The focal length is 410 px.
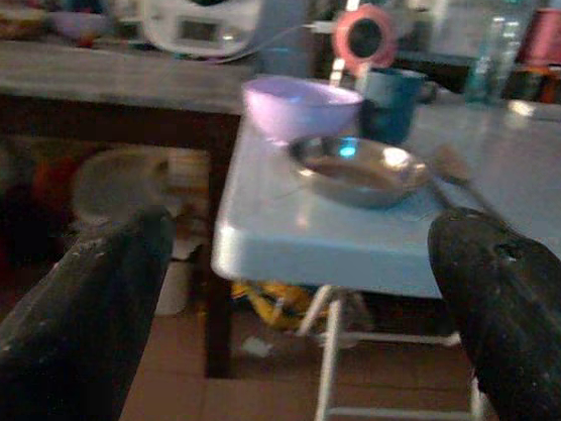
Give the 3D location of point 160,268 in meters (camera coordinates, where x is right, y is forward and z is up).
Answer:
(-0.027, 0.093, -0.013)

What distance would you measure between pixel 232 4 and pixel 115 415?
109.9cm

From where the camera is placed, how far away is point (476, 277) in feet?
0.260

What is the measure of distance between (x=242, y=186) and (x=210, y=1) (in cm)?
80.9

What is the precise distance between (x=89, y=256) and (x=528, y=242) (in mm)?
80

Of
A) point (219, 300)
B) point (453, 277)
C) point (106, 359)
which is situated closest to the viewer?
point (106, 359)

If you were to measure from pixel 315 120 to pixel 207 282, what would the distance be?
544 millimetres

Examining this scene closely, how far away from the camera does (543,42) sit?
96.5cm

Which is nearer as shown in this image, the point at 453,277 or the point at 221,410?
the point at 453,277

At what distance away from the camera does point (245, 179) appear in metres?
0.410

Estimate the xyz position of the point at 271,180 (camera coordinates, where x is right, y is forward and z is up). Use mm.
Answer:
(-9, 412, 30)

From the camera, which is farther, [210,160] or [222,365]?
[222,365]

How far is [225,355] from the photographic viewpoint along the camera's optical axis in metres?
1.007

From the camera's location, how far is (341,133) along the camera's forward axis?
1.599 feet

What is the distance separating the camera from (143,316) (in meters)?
0.081

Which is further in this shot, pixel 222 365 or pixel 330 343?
pixel 222 365

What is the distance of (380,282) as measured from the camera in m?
0.333

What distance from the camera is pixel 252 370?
1077 mm

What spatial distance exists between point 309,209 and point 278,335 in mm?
895

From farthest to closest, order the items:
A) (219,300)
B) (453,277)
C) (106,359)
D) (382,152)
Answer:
(219,300) → (382,152) → (453,277) → (106,359)

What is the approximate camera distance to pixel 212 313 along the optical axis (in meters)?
0.936

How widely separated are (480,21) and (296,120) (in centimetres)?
73.0

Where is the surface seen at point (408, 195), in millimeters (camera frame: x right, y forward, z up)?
(113, 365, 14)
